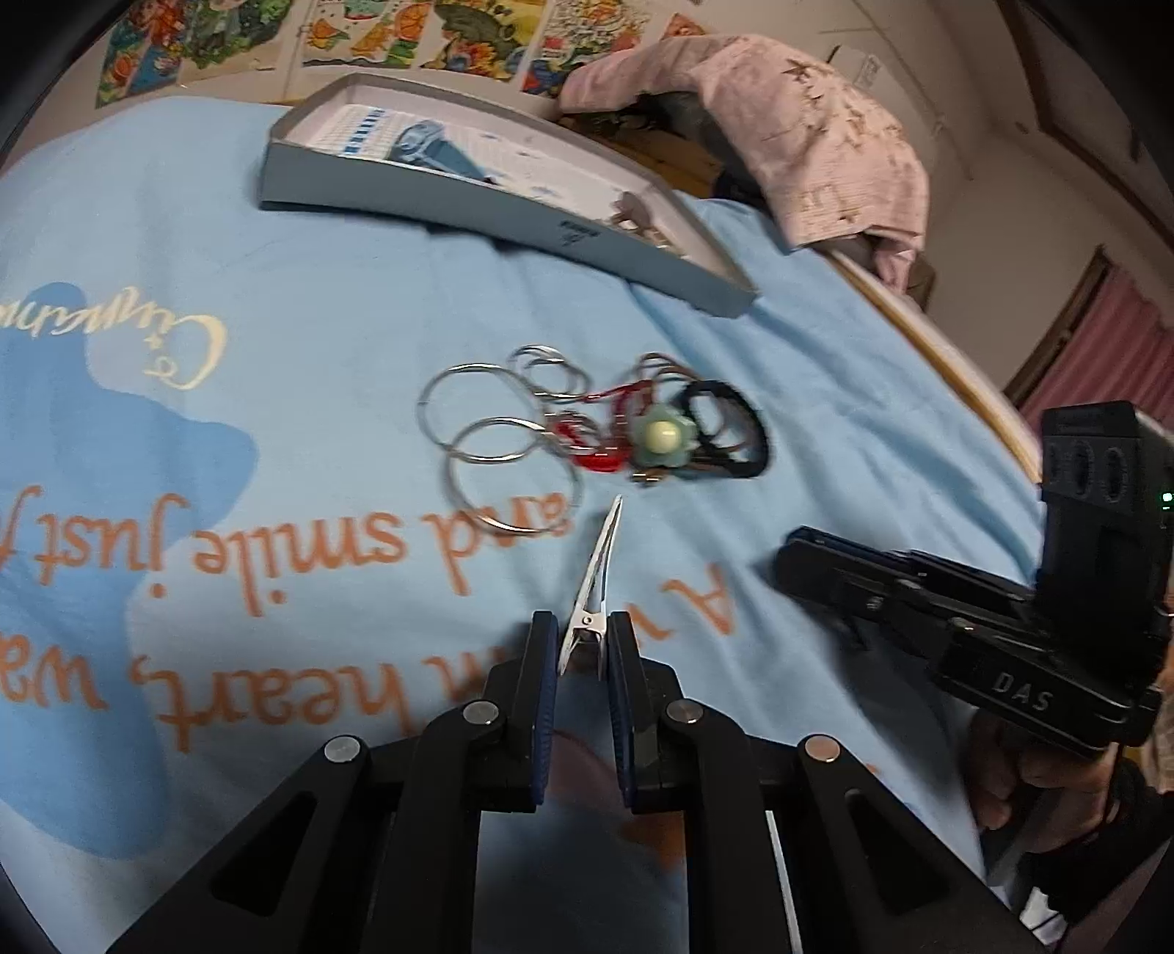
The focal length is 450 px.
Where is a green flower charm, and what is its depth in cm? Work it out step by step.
Location: (662, 432)
Edges: (630, 435), (695, 435)
Apparent span = 695 - 630 = 65 px
Physical span ≈ 2.5 cm
Distance = focal length * physical span / apparent span = 450 * 2.5 / 65 = 17.3 cm
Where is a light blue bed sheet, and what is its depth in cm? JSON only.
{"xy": [234, 412], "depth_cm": 10.8}
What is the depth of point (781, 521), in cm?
17.5
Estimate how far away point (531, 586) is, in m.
0.119
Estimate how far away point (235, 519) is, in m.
0.095
